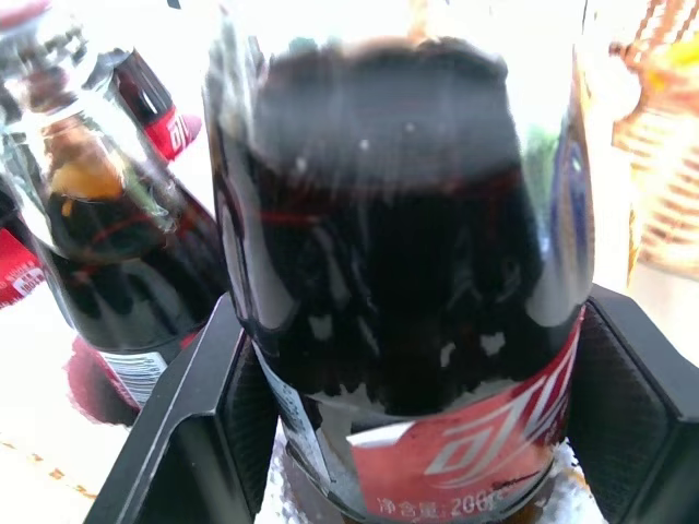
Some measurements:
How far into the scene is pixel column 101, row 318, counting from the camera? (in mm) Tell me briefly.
Estimated at 118 millimetres.
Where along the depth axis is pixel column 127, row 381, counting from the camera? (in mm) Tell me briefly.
Roughly 128 millimetres from the viewpoint.
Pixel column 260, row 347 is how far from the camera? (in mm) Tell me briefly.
Roughly 62 millimetres from the viewpoint.
